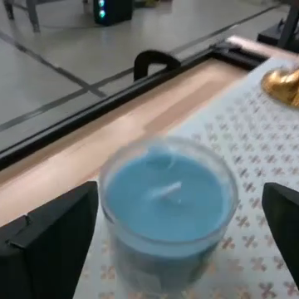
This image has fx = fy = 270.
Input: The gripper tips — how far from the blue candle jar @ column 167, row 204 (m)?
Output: About 0.011 meters.
